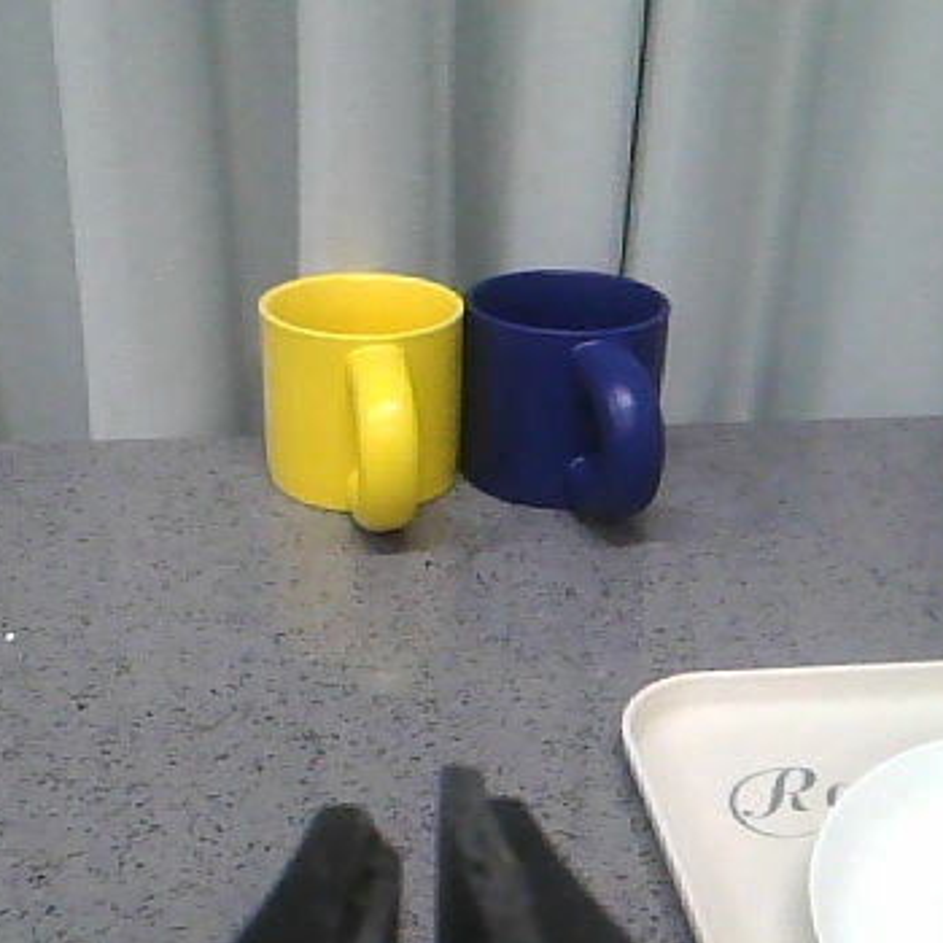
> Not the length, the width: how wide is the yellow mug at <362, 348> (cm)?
I'd estimate 8.3 cm.
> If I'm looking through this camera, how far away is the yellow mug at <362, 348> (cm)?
Its depth is about 53.2 cm.
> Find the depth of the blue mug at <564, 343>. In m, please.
I'd estimate 0.536 m.
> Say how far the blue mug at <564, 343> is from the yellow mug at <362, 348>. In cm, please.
About 8.2 cm.
